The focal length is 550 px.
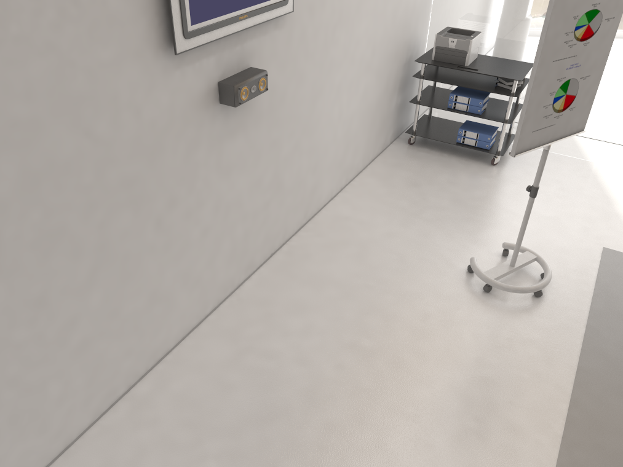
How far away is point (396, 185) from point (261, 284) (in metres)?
1.78

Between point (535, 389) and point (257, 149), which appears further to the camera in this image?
point (257, 149)

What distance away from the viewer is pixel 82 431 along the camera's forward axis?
8.96ft

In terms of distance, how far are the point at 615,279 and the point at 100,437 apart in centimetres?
345

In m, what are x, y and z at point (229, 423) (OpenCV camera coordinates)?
(-0.42, 0.97, 2.80)

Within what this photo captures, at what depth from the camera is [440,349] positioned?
325 cm

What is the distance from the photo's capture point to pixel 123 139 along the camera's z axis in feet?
7.82

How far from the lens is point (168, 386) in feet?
9.79

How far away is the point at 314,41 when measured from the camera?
3592 millimetres

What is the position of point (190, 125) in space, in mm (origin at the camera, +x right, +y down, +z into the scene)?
(-609, -545, 2754)

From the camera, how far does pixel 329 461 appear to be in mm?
2637

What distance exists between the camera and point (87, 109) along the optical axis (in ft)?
7.11

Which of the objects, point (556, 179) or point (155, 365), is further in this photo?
point (556, 179)

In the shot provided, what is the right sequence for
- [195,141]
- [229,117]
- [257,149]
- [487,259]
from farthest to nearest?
[487,259], [257,149], [229,117], [195,141]

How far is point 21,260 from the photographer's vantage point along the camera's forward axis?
211 centimetres

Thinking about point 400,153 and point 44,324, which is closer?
point 44,324

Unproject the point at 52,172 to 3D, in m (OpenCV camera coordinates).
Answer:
(-1.00, -0.24, 2.12)

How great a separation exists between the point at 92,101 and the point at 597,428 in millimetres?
2882

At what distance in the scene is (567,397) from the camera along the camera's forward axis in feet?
9.79

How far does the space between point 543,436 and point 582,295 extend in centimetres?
128

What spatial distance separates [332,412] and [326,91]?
2257mm

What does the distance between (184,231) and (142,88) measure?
85 centimetres

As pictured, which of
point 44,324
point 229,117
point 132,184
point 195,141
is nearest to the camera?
point 44,324
